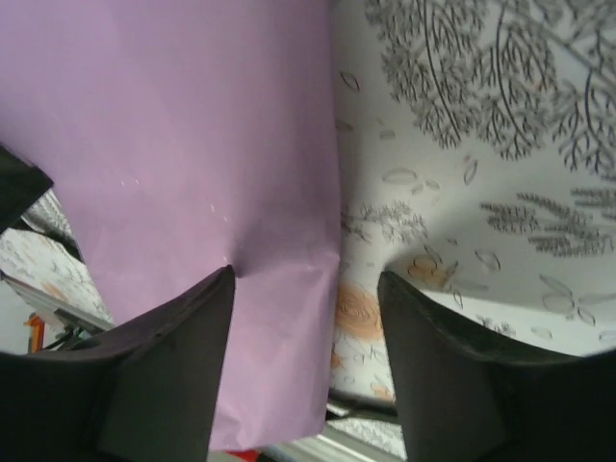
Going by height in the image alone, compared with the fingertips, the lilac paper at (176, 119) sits higher.
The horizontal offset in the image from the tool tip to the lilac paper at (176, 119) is 4.9 centimeters left.
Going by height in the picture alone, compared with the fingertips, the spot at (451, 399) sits lower.
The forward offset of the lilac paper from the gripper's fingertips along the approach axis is 4.2 centimeters.
